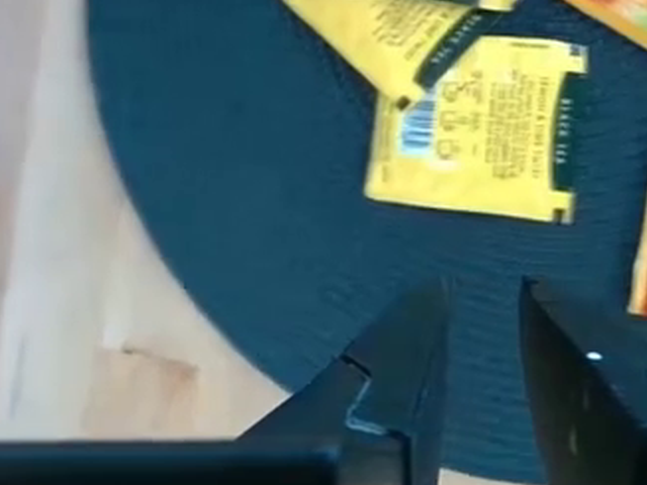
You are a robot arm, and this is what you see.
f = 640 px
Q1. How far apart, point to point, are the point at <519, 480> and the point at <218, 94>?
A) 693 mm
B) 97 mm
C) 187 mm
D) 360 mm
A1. C

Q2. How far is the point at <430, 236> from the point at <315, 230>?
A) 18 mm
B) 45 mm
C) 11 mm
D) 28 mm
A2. B

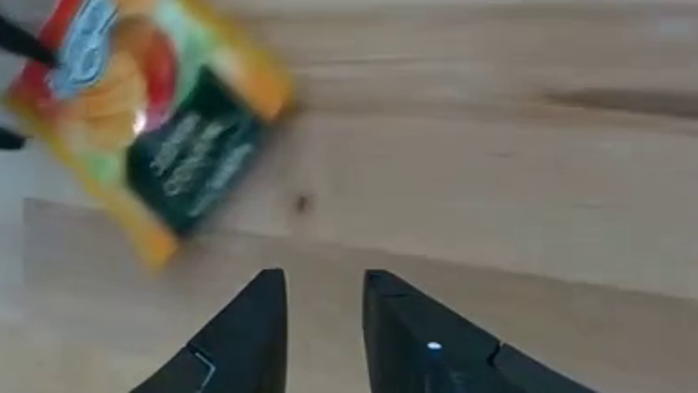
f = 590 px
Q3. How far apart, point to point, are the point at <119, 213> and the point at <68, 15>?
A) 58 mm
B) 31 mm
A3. A

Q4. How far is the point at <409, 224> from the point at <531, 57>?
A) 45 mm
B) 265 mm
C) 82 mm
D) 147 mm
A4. A

